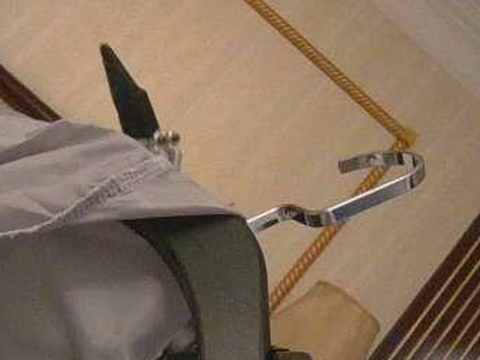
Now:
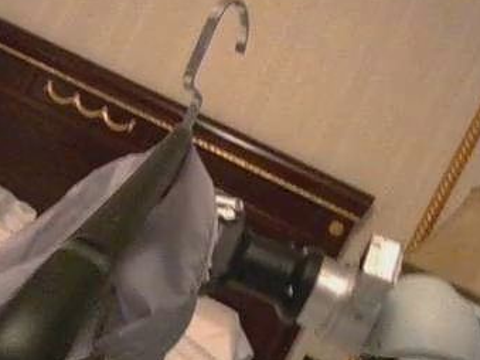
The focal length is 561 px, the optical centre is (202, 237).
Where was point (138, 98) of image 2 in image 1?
[19, 100]
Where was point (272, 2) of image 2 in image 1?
[182, 56]
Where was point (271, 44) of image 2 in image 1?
[170, 94]
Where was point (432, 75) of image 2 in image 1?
[307, 169]
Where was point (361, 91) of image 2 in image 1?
[242, 164]
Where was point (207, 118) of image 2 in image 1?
hidden
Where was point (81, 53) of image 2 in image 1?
out of view
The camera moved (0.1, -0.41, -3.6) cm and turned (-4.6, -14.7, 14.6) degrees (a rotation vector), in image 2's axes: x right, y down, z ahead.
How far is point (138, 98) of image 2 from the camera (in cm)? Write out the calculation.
Same point in image 1: (19, 100)
Lens distortion: small
Corrected for the turn = (19, 100) rotated by (4.6, 14.7, -14.6) degrees = (133, 92)
Parallax in y = 92 - 98 = -6 px, too small to triangulate
Depth by eye ≈ 187.2 cm
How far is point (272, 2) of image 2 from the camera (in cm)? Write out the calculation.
Same point in image 1: (182, 56)
Lens distortion: small
Corrected for the turn = (182, 56) rotated by (4.6, 14.7, -14.6) degrees = (274, -5)
Parallax in y = -5 - 2 = -7 px, too small to triangulate
Depth by eye ≈ 188.0 cm
